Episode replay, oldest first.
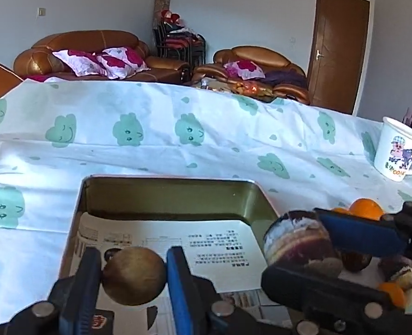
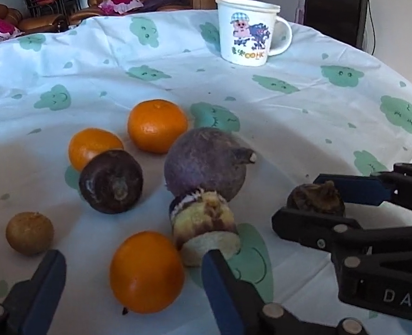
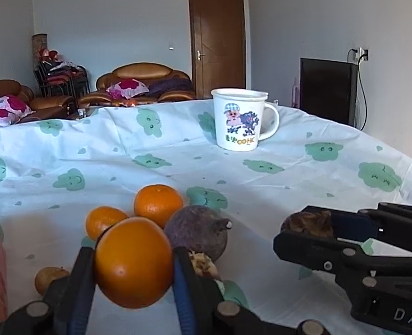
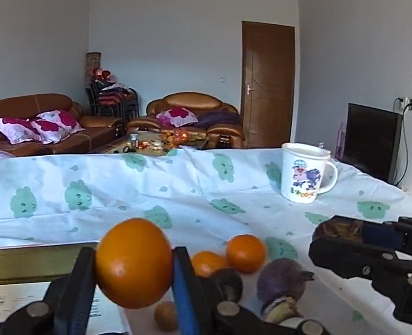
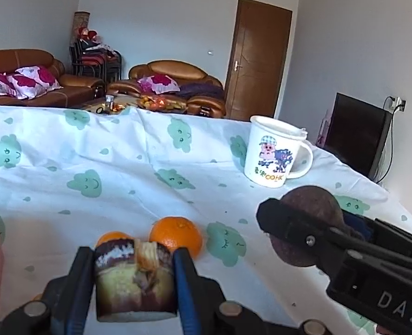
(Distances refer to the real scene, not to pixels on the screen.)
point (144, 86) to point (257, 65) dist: 1899mm
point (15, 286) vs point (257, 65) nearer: Point (15, 286)
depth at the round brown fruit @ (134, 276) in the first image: 103mm
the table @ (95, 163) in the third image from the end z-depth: 385mm
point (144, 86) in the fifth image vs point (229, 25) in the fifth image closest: Point (144, 86) in the fifth image
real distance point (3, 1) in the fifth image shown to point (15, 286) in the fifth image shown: 3587mm
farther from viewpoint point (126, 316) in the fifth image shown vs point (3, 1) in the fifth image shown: Point (3, 1) in the fifth image shown
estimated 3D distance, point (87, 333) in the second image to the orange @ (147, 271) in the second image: 45mm
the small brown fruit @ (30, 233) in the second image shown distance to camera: 126mm
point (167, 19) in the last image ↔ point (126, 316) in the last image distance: 4618mm
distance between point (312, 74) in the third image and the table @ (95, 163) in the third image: 1975mm
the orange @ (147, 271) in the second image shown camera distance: 110mm
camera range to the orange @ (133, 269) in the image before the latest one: 99mm
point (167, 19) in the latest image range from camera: 4022mm
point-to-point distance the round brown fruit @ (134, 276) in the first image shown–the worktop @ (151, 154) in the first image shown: 273mm
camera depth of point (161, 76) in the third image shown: 3903mm
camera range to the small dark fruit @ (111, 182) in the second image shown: 157mm
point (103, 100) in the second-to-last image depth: 4001mm
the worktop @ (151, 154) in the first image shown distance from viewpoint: 366mm
